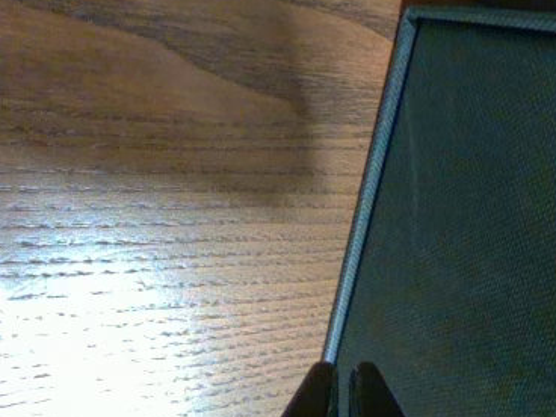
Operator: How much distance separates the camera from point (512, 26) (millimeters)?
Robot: Roughly 83 millimeters
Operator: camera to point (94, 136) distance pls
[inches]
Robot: Roughly 3.8 inches
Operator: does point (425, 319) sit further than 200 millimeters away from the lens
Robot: No
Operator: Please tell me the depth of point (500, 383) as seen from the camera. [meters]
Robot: Roughly 0.086 meters
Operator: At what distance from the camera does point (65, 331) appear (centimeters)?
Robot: Roughly 11.1 centimeters
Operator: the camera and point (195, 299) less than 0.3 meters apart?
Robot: Yes
